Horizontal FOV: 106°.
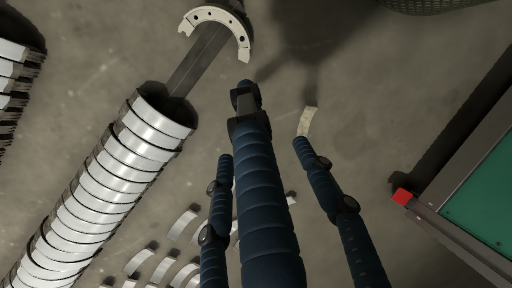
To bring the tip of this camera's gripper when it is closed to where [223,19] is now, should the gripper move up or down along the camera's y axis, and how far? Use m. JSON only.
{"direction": "up", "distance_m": 0.167}

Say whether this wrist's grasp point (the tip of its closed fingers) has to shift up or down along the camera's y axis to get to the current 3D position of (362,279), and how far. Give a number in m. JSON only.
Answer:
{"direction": "down", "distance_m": 0.068}

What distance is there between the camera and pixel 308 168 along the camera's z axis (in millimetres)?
166

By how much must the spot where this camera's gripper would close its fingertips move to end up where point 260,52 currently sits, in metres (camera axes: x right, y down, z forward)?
(0.004, -0.143, 0.139)

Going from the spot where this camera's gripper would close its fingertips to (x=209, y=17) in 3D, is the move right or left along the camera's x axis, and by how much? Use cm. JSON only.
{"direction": "left", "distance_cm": 6.7}

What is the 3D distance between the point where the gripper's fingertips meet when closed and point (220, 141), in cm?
19.1

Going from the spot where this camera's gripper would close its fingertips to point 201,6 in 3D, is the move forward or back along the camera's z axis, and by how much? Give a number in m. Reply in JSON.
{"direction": "forward", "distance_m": 0.077}

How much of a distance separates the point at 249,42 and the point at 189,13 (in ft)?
0.282

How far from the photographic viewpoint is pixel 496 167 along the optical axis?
1.048 ft

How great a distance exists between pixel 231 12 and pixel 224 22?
0.052ft

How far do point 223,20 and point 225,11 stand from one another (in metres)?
0.015

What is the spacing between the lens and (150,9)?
0.898 feet

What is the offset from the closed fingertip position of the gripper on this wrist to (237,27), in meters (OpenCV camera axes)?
(-0.029, -0.160, 0.100)

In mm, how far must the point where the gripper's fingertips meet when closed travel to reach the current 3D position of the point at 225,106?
179

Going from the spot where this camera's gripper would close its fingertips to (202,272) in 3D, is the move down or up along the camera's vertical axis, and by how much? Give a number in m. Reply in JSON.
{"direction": "down", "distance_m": 0.078}

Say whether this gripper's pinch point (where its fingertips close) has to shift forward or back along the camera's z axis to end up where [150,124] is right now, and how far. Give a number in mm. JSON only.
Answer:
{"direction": "forward", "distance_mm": 99}

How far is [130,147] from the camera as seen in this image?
0.282 meters

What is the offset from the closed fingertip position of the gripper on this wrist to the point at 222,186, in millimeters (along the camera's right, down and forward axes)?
(-30, 39, -15)

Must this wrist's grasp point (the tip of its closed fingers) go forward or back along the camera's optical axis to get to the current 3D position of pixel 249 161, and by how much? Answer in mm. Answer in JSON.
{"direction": "back", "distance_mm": 112}

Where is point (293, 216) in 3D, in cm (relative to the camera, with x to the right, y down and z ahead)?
(8.5, 16.4, 44.1)
